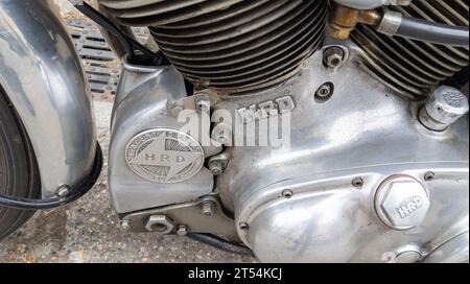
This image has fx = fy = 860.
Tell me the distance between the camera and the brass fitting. 25.3 inches
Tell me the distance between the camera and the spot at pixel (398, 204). 28.6 inches
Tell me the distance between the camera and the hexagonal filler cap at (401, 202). 28.6 inches
